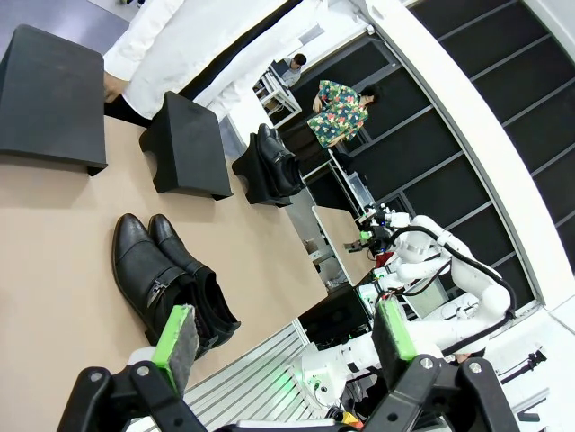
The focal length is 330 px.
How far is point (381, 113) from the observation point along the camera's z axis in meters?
4.518

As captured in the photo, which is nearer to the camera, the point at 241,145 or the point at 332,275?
the point at 241,145

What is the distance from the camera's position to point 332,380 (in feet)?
3.221

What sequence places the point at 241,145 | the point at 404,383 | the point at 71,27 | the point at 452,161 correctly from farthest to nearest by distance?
the point at 452,161
the point at 71,27
the point at 241,145
the point at 404,383

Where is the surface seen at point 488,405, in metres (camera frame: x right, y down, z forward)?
(0.062, 0.057, 0.075)

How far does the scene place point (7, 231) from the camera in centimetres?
33.0

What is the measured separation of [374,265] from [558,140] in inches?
125.99

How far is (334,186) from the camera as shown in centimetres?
497.9

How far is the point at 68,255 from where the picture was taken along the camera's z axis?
0.412 m

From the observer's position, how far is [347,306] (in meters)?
2.053

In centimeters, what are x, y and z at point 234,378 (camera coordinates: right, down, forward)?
(-13.4, 40.5, 76.8)

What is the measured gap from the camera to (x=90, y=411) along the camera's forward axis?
0.072 metres

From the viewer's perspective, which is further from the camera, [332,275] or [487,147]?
[487,147]

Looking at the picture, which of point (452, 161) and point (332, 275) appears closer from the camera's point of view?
point (332, 275)

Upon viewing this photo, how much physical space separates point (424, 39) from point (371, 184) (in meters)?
2.332

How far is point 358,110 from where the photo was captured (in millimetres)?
2985

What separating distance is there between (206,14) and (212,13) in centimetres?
1.6

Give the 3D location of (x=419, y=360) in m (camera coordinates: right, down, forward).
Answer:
(0.045, 0.048, 0.098)

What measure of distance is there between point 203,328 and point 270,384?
0.488 meters

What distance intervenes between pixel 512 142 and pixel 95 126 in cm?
447.1

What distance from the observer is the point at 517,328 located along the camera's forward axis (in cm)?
325.5

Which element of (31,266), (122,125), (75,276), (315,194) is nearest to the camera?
(31,266)

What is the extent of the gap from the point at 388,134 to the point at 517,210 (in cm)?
212.4
